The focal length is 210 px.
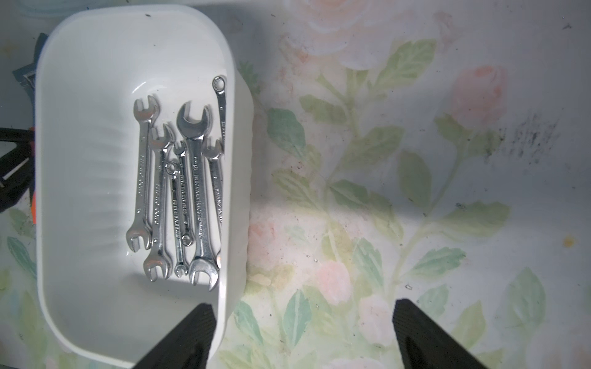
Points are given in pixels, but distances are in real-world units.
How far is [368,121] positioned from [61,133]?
0.255 m

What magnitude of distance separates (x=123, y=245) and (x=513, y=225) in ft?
1.182

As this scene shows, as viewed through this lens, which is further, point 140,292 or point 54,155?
point 140,292

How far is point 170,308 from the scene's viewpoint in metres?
0.213

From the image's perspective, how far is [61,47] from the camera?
0.510 feet

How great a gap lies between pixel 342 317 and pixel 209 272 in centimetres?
13.6

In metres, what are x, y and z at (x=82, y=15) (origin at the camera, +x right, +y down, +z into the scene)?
(-0.153, -0.116, 0.148)

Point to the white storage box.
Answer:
[83, 178]

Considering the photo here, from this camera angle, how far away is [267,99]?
0.199 meters

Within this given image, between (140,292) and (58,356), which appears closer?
(140,292)

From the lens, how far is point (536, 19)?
0.162 m

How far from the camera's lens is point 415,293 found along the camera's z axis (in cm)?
18.4

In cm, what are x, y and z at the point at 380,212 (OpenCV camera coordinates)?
(7.5, 2.0, 18.7)

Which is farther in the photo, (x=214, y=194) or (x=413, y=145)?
(x=214, y=194)

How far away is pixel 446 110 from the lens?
0.574ft

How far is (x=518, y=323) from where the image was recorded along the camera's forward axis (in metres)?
0.172

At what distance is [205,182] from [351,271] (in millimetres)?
164

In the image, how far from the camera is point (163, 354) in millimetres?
65
